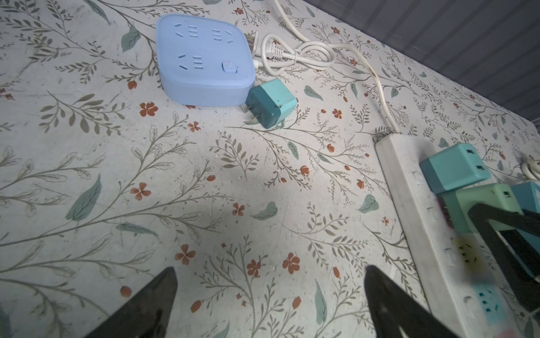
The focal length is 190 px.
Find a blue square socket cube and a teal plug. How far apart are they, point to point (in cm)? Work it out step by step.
Blue square socket cube: pixel (452, 169), depth ~ 20.9 cm
Teal plug: pixel (270, 101), depth ~ 20.7 cm
Offset in the image plane ~ 21.2 cm
Depth offset = 20.9 - 20.7 = 0.2 cm
Total distance = sqrt(offset in the image plane**2 + depth offset**2) = sqrt(21.2**2 + 0.2**2) = 21.2 cm
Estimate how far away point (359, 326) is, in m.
0.175
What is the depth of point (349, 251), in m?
0.200
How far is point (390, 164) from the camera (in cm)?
24.9
